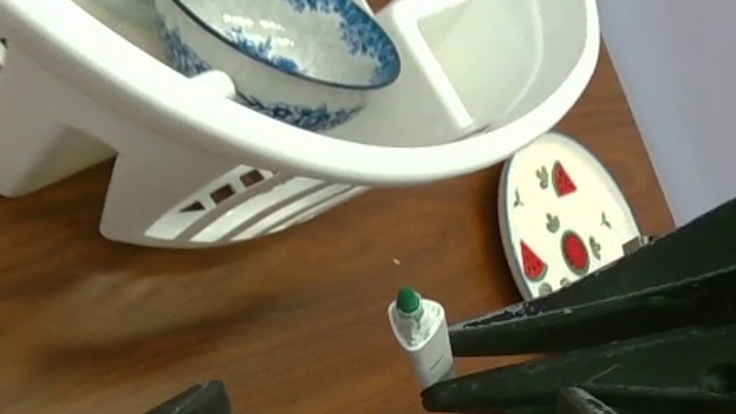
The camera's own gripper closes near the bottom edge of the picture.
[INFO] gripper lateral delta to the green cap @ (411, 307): right: 0.5 cm
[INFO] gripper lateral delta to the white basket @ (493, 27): right: 5.2 cm
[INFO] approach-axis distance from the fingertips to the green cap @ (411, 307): 1.3 cm
